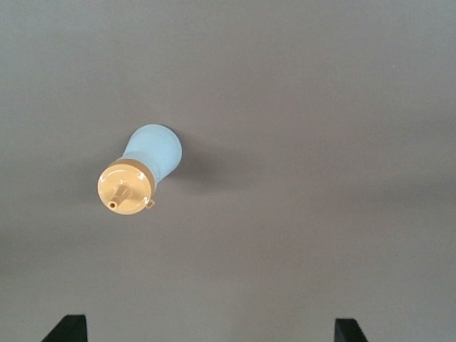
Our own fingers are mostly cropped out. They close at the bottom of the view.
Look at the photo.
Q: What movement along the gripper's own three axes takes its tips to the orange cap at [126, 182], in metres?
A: Left: 0.099 m, up: 0.023 m, forward: 0.251 m
